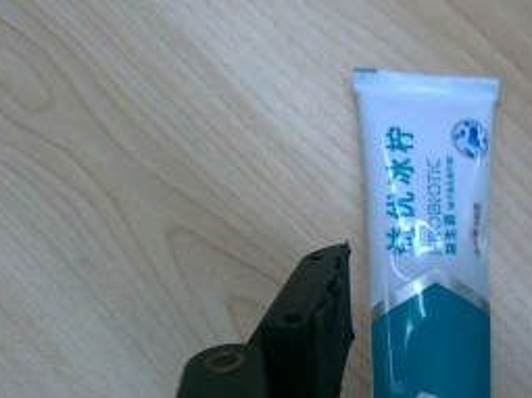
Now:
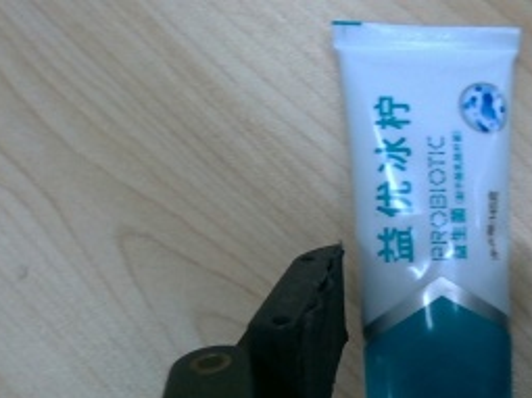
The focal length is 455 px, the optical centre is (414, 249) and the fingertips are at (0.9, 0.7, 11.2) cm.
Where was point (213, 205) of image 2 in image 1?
[248, 209]
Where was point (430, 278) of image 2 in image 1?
[427, 269]
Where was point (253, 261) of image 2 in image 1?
[279, 256]
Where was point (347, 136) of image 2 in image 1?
[361, 157]
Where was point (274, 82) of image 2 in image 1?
[304, 113]
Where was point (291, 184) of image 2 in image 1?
[313, 194]
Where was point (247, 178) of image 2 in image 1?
[277, 188]
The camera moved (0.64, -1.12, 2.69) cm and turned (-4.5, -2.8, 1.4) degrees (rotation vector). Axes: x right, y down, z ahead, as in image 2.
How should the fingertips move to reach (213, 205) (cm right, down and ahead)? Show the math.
Same point in image 1: (248, 209)
Lens distortion: small
With the camera's turn undone = (248, 209) rotated by (4.5, 2.8, -1.4) degrees = (270, 177)
Shift in x = 270 - 213 = 57 px
Pixels from centre = 270 - 414 = -144 px
Depth = (focal length * move right - pixels from centre * move ahead) / shift = (455 * 0.64 - (-144) * 2.69) / 57 = (291.2 - (-387.36)) / 57 = 678.56 / 57 = 11.9 cm
Right of the camera = (x - centre x) * depth / focal length = (213 - 414) * 11.9 / 455 = -5.3 cm
Down from the camera = (y - centre y) * depth / focal length = (205 - 249) * 11.9 / 455 = -1.2 cm
From the fingertips = (right, down, depth) - fingertips = (-5.3, -1.2, 11.9) - (0.9, 0.7, 11.2) = (-6.2, -1.9, 0.7) cm
Is that point where the fingertips would close? no
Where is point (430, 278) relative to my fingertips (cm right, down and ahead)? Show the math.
Same point in image 1: (427, 269)
Lens distortion: small
With the camera's turn undone = (427, 269) rotated by (4.5, 2.8, -1.4) degrees = (449, 233)
Shift in y = 233 - 278 = -45 px
Pixels from centre = 233 - 249 = -16 px
Depth = (focal length * move down - pixels from centre * move ahead) / shift = (455 * (-1.12) - (-16) * 2.69) / (-45) = (-509.6 - (-43.04)) / (-45) = -466.56 / (-45) = 10.4 cm
Right of the camera = (x - centre x) * depth / focal length = (430 - 414) * 10.4 / 455 = 0.4 cm
Down from the camera = (y - centre y) * depth / focal length = (278 - 249) * 10.4 / 455 = 0.7 cm
From the fingertips = (right, down, depth) - fingertips = (0.4, 0.7, 10.4) - (0.9, 0.7, 11.2) = (-0.5, 0.0, -0.8) cm
Is that point where the fingertips would close? yes
